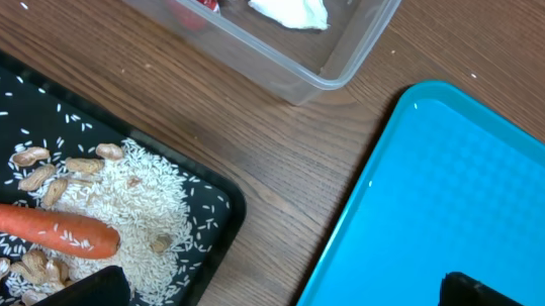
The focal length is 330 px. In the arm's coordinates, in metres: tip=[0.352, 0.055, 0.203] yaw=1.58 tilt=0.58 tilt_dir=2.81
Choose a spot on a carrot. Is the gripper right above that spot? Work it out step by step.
Carrot: pixel (44, 227)
Going straight down, the gripper lands at: (235, 225)
Gap right in the image ≈ -0.147 m
Gap up in the image ≈ 0.000 m
Image right, in the arm's axes = (cos(yaw), sin(yaw)) = (cos(1.58), sin(1.58)) = (-0.009, 1.000)
Image up, in the arm's axes = (-sin(yaw), cos(yaw)) = (-1.000, -0.009)
Move = gap right * image right + gap up * image up = -0.147 * (-0.009, 1.000) + 0.000 * (-1.000, -0.009) = (0.001, -0.147) m
Goal = tip + move = (0.352, 0.055) + (0.001, -0.147) = (0.353, -0.092) m
Distance to move = sqrt(0.001^2 + (-0.147)^2) = 0.147 m
Lined up (within 0.02 m)? 0.147 >= 0.02, so no
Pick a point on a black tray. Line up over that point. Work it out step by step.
Black tray: pixel (37, 93)
Going straight down, the gripper lands at: (235, 225)
Gap right in the image ≈ -0.168 m
Gap up in the image ≈ 0.111 m
Image right, in the arm's axes = (cos(yaw), sin(yaw)) = (cos(1.58), sin(1.58)) = (-0.009, 1.000)
Image up, in the arm's axes = (-sin(yaw), cos(yaw)) = (-1.000, -0.009)
Move = gap right * image right + gap up * image up = -0.168 * (-0.009, 1.000) + 0.111 * (-1.000, -0.009) = (-0.109, -0.169) m
Goal = tip + move = (0.352, 0.055) + (-0.109, -0.169) = (0.243, -0.114) m
Distance to move = sqrt((-0.109)^2 + (-0.169)^2) = 0.201 m
Lined up to begin with (within 0.02 m)? 0.201 >= 0.02, so no
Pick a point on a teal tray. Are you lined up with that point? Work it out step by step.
Teal tray: pixel (471, 203)
Going straight down, the gripper lands at: (235, 225)
Gap right in the image ≈ 0.249 m
Gap up in the image ≈ 0.020 m
Image right, in the arm's axes = (cos(yaw), sin(yaw)) = (cos(1.58), sin(1.58)) = (-0.009, 1.000)
Image up, in the arm's axes = (-sin(yaw), cos(yaw)) = (-1.000, -0.009)
Move = gap right * image right + gap up * image up = 0.249 * (-0.009, 1.000) + 0.020 * (-1.000, -0.009) = (-0.022, 0.249) m
Goal = tip + move = (0.352, 0.055) + (-0.022, 0.249) = (0.330, 0.304) m
Distance to move = sqrt((-0.022)^2 + 0.249^2) = 0.250 m
Lined up (within 0.02 m)? 0.250 >= 0.02, so no
